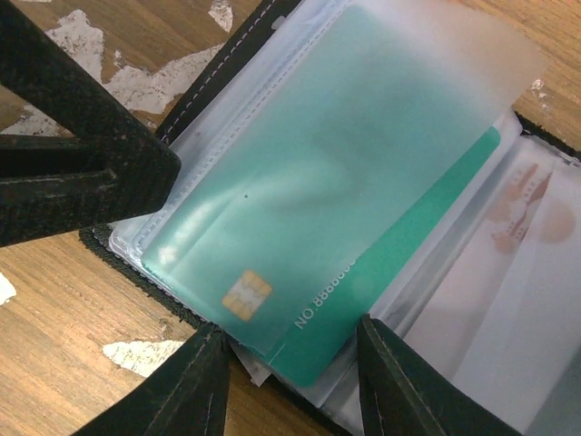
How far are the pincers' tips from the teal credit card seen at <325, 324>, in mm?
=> around 13 mm
